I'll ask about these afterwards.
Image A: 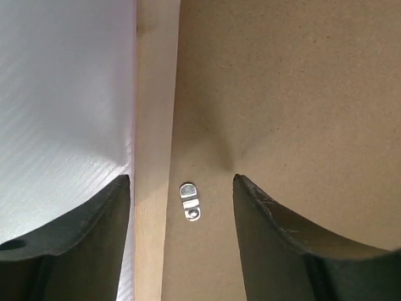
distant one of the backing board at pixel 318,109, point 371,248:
the backing board at pixel 318,109
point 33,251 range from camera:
67 mm
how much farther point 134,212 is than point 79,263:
85 mm
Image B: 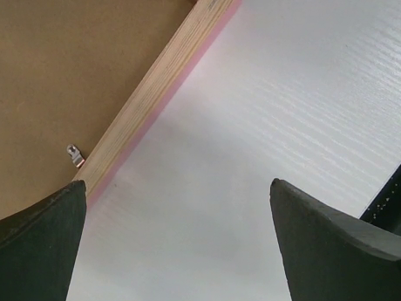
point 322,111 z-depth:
191 mm
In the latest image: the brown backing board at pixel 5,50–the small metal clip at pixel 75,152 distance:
83 mm
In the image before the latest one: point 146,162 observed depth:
150 mm
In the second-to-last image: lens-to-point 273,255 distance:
84 mm
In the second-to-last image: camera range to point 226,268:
195 mm
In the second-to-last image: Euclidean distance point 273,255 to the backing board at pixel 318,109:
95 mm
